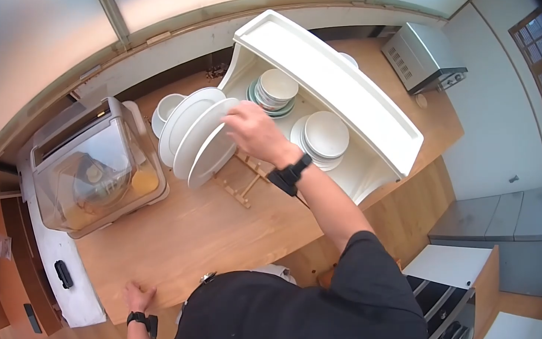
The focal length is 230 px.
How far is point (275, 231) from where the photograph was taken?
70.8 centimetres

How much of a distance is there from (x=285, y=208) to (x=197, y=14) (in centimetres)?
62.2

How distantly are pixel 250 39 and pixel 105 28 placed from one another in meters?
0.418

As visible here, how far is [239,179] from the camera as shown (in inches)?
27.56

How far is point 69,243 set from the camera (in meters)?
0.547

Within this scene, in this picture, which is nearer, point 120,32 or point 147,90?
point 120,32

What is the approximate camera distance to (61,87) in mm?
360

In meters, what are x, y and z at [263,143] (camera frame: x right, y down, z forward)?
(-0.013, -0.047, 0.417)

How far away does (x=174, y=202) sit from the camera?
2.119ft

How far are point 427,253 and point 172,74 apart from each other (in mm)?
2258

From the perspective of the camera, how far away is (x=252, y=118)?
41.9 centimetres

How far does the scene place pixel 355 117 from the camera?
52.6cm

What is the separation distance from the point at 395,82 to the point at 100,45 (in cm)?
120.5

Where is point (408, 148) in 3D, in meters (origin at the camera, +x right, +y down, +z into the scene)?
(0.374, -0.065, 0.535)

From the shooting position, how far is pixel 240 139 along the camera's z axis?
0.439 m

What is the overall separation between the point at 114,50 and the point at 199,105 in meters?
0.272

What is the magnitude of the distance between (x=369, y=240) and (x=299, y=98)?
0.585 m

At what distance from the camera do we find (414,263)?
1490 millimetres

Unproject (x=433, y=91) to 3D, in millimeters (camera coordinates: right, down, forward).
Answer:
(969, -484, 1039)
